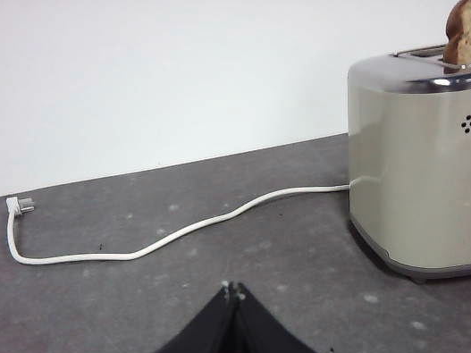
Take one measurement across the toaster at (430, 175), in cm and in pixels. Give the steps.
True size: about 21.4 cm
Edge pixels: (430, 46), (430, 278)
Size in the image = 278 - 46 = 232 px
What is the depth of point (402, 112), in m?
0.298
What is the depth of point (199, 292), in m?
0.401
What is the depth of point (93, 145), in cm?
73.7
